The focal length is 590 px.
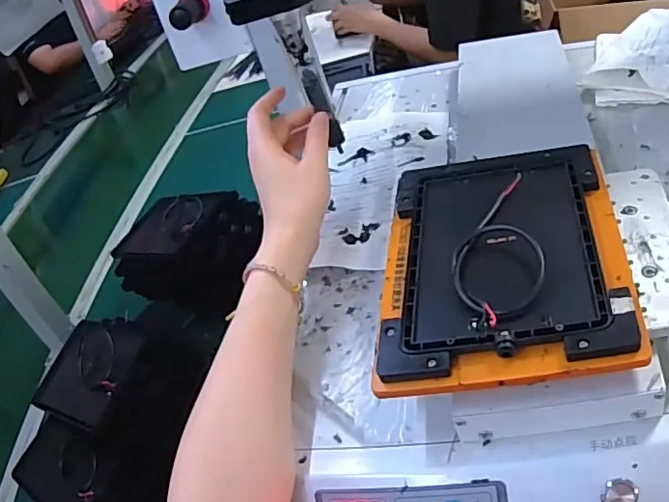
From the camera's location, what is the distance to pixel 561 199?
366 mm

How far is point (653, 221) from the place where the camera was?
346 millimetres

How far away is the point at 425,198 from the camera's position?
1.375 ft

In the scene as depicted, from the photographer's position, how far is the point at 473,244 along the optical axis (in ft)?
1.195

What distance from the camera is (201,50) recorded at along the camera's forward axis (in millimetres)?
588

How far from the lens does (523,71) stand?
563 millimetres

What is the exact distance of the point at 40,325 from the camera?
32.44 inches
